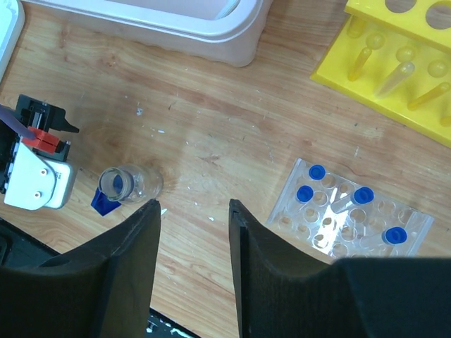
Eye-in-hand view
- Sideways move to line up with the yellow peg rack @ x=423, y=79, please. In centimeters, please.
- 21.8 centimeters to the right.
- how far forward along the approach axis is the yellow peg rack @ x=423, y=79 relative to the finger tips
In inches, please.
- Around 6.9 inches.
